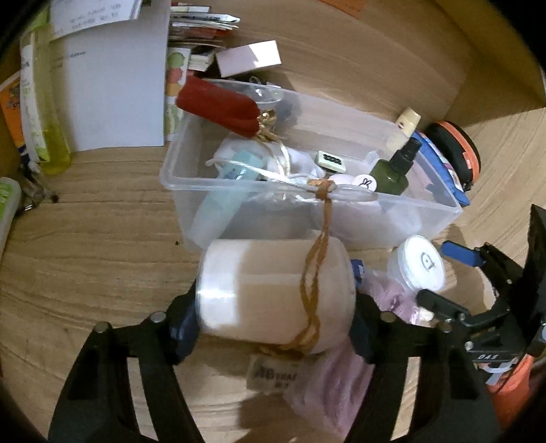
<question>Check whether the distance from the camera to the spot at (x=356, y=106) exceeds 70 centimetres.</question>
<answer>no</answer>
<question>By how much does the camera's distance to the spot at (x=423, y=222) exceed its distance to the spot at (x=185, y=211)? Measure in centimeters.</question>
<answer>5.5 centimetres</answer>
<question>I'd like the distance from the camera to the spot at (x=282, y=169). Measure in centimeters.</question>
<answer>14.2 centimetres</answer>
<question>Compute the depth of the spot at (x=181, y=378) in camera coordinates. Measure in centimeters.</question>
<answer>9.1 centimetres</answer>
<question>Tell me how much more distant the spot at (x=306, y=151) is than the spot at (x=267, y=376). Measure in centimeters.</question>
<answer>16.4 centimetres</answer>
